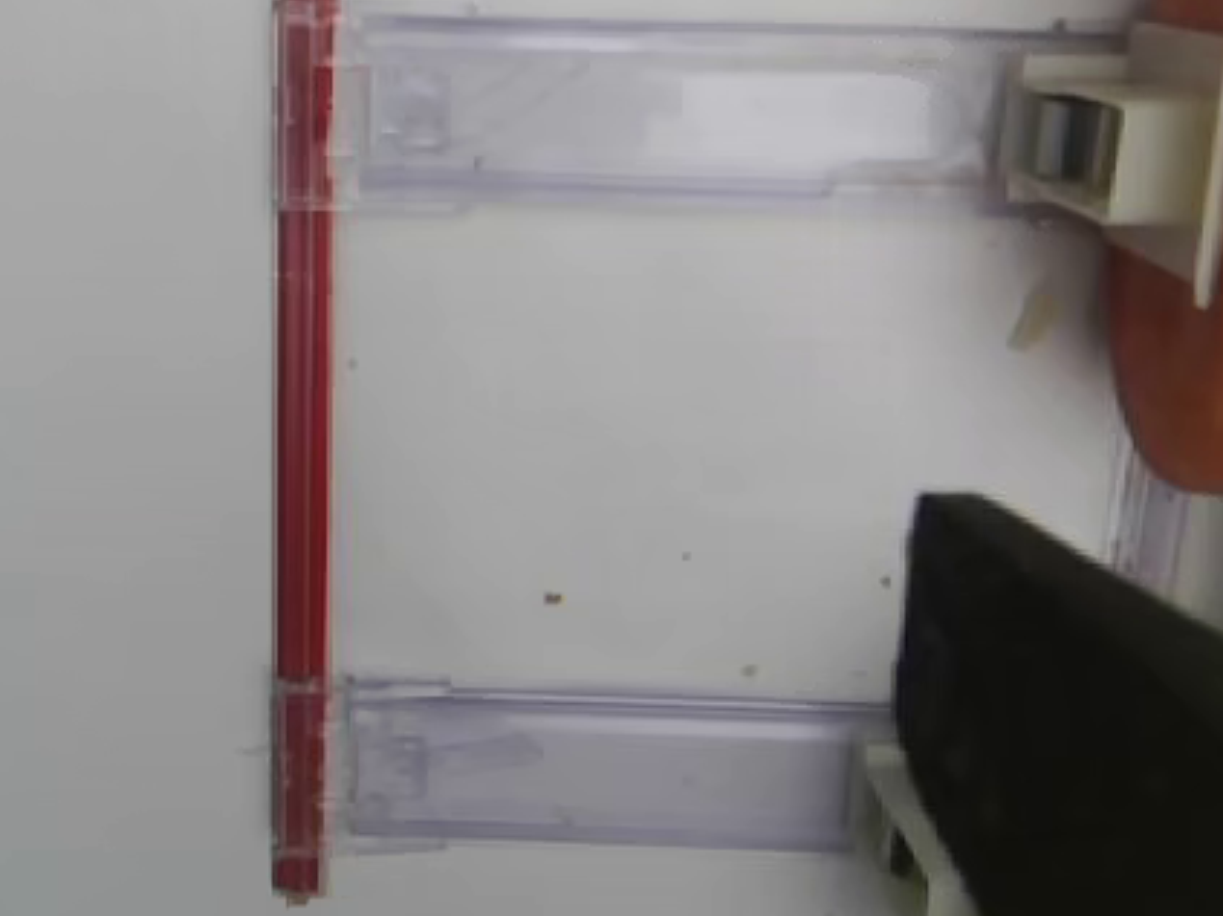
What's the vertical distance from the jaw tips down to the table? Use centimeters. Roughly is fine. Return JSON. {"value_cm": 15}
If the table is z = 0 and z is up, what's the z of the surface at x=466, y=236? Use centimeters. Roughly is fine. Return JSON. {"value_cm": 0}
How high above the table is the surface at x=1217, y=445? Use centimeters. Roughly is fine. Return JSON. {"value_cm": 6}
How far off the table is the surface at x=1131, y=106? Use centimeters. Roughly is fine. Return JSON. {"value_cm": 4}
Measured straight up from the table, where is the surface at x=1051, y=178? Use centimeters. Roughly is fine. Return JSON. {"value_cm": 2}
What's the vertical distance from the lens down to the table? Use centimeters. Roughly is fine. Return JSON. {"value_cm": 26}
